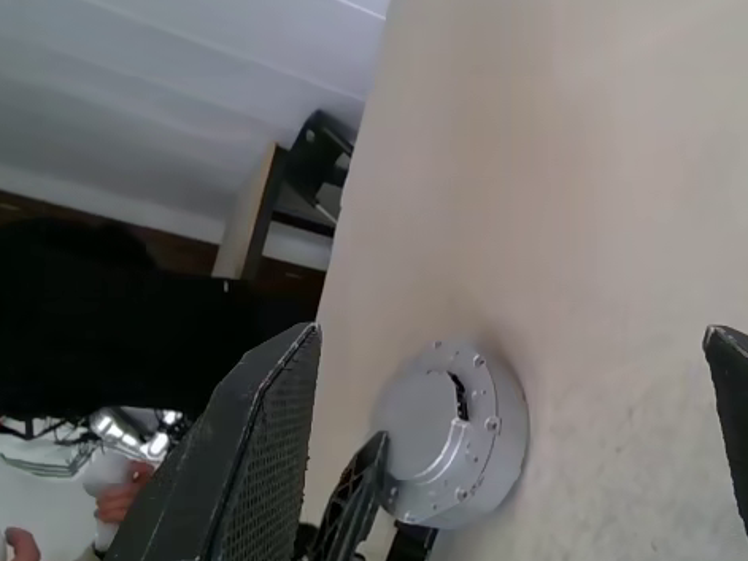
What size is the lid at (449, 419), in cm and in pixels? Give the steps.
True size ≈ 9.3 cm
Endpoints: (442, 343), (461, 526)
Size in the image = √((461 − 442)² + (526 − 343)²) = 184 px
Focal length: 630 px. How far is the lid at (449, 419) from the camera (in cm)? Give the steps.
Depth = focal length × true size / size in the image = 630 × 9.3 / 184 = 31.8 cm
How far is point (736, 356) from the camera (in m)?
0.094
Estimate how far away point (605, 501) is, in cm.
24.1
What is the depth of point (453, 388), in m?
0.306
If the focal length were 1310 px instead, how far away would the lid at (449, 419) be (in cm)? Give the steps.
Depth = focal length × true size / size in the image = 1310 × 9.3 / 184 = 66.2 cm
